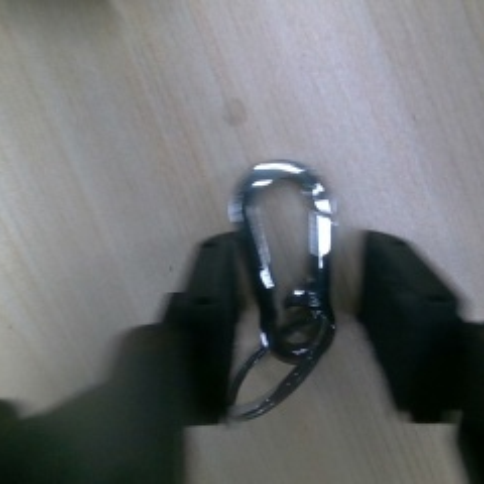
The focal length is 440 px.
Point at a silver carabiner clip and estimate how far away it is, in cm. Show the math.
Position in the image: (307, 307)
Edge pixels: (280, 160), (283, 398)
Size in pixels = sqrt((283 - 280)^2 + (398 - 160)^2) = 238 px
Real size ≈ 6.1 cm
Depth = focal length * real size / size in pixels = 440 * 6.1 / 238 = 11.3 cm
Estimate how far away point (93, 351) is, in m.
0.114
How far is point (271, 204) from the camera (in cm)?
10.9
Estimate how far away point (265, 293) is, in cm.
10.9
